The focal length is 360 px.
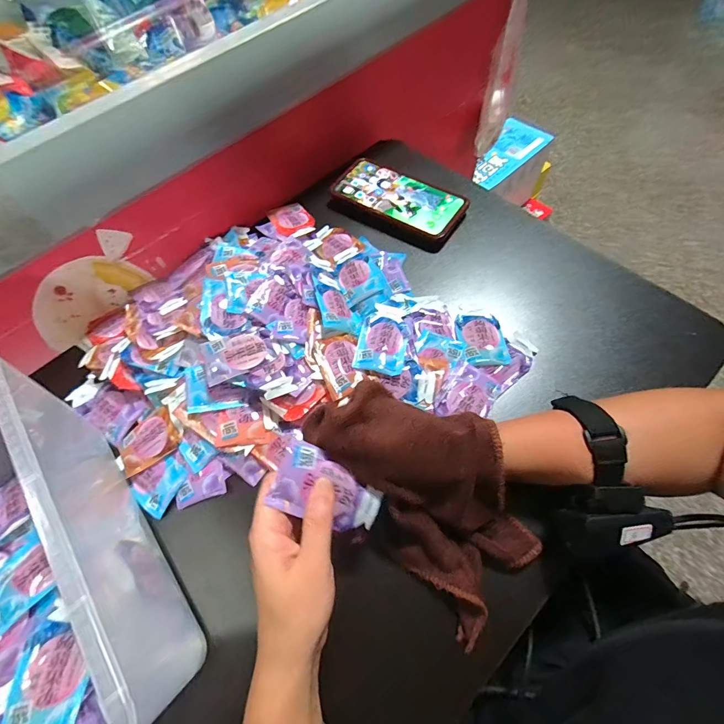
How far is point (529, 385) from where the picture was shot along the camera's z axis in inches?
13.74

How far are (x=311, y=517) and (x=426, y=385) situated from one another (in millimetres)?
165

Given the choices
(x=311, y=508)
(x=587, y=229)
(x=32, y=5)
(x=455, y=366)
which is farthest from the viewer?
(x=587, y=229)

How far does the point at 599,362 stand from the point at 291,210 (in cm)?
40.8

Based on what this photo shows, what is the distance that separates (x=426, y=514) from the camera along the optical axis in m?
0.269

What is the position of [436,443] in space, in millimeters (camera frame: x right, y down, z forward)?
(53, 58, 257)

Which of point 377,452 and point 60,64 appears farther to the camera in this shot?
point 60,64

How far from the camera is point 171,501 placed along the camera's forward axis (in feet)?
1.073

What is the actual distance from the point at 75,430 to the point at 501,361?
0.411 meters

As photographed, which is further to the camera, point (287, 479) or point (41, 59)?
point (41, 59)

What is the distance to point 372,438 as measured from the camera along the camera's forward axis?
0.255 metres

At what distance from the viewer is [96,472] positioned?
0.327 metres

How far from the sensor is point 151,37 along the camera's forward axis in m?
0.606

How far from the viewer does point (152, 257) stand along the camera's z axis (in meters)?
0.419

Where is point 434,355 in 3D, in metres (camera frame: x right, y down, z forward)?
(0.072, -0.007, 0.361)

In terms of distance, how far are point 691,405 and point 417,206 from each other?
34.2 cm

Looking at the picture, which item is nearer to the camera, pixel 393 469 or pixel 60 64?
pixel 393 469

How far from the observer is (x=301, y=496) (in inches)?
9.78

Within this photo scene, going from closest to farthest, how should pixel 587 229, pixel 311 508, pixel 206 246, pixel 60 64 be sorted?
pixel 311 508
pixel 206 246
pixel 60 64
pixel 587 229

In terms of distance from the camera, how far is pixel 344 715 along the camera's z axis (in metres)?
0.257

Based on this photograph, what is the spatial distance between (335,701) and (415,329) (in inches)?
12.46

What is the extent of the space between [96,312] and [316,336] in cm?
26.3

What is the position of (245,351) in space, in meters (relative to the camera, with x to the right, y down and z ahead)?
(-0.110, -0.010, 0.342)
